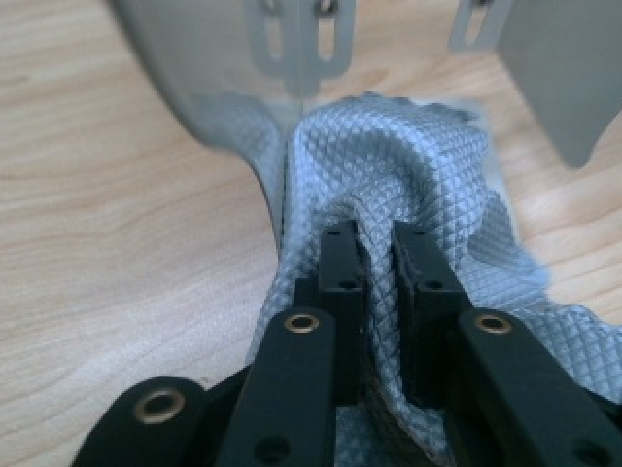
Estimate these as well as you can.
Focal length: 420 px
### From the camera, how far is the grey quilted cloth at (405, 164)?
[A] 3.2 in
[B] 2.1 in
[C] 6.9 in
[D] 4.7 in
D

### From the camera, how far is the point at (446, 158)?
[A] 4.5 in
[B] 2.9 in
A

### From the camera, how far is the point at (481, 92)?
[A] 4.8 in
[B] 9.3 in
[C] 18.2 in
B

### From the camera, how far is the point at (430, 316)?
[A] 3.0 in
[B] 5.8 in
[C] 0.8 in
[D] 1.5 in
A

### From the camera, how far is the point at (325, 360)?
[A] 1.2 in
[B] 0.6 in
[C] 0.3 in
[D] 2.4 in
D

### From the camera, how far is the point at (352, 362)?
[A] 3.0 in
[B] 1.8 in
A

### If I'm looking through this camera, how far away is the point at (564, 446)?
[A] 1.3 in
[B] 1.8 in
B

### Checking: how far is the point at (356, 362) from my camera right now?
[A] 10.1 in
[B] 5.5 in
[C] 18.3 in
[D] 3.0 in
D

